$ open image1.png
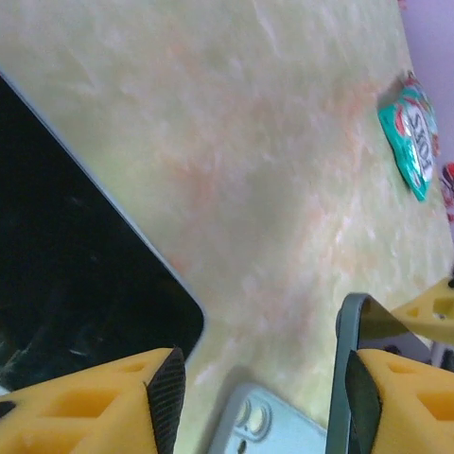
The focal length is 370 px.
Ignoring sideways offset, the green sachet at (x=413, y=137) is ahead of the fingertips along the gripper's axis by 383 mm.
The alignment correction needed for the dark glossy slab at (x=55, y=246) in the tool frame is 75 mm to the left and 2 mm up.
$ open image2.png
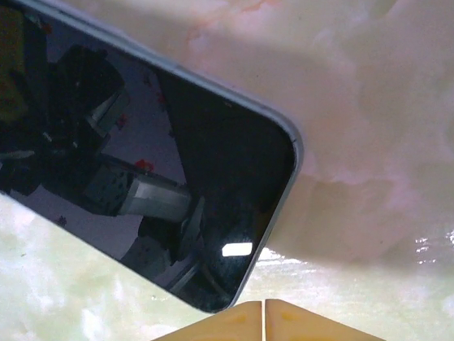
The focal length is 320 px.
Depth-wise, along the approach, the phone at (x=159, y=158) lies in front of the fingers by 31 mm.
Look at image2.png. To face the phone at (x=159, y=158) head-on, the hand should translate 34 mm to the left and 38 mm up.
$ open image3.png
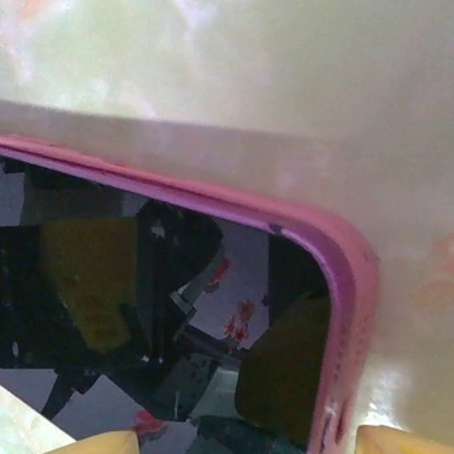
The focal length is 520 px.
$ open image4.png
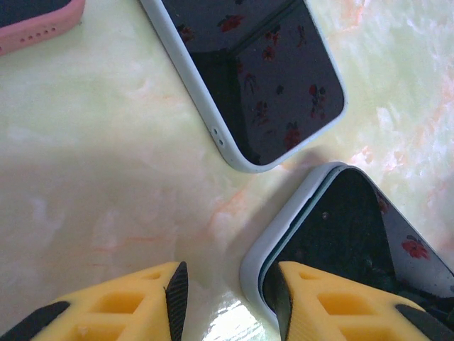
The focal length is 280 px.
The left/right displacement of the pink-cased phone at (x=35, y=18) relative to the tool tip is 54 mm to the left.
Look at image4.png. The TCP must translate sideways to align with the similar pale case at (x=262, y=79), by 12 mm to the right.
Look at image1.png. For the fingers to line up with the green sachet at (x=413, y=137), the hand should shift 177 mm to the right.
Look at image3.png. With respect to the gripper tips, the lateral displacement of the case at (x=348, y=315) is 16 mm to the right.
